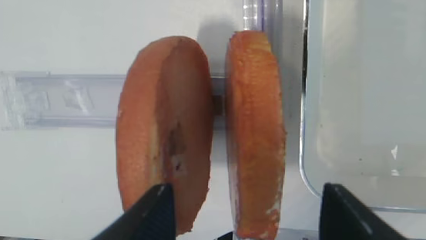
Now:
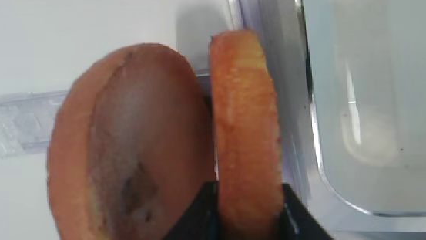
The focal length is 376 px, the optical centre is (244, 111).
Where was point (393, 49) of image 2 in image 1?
[363, 77]
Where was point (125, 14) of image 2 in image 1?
[157, 18]
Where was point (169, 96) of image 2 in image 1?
[197, 82]
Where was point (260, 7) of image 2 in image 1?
[269, 30]
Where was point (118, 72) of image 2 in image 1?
[174, 50]
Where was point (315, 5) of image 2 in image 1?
[311, 34]
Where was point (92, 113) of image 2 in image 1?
[160, 73]
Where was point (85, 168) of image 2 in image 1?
[152, 110]
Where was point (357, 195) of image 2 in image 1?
hidden
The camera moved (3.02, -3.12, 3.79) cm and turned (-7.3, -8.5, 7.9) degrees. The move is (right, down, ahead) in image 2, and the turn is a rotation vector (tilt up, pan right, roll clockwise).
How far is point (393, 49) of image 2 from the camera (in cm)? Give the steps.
Match in image 1: (363, 77)
Lens distortion: small
Corrected for the turn = (363, 77) rotated by (7.3, 8.5, -7.9) degrees = (422, 3)
Disparity in y = 3 − 49 = -46 px
Pixels from centre = 3 − 111 = -108 px
Depth = (focal length × move down − pixels from centre × move ahead) ÷ disparity = (376 × (-3.12) − (-108) × 3.79) ÷ (-46) = (-1173.12 − (-409.32)) ÷ (-46) = -763.8 ÷ (-46) = 16.6 cm
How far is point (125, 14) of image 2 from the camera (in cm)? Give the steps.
Match in image 1: (157, 18)
Lens distortion: small
Corrected for the turn = (157, 18) rotated by (7.3, 8.5, -7.9) degrees = (197, -22)
Disparity in x = 197 − 125 = 72 px
Pixels from centre = 197 − 244 = -47 px
Depth = (focal length × move right − pixels from centre × move ahead) ÷ disparity = (376 × 3.02 − (-47) × 3.79) ÷ 72 = (1135.52 − (-178.13)) ÷ 72 = 1313.65 ÷ 72 = 18.2 cm
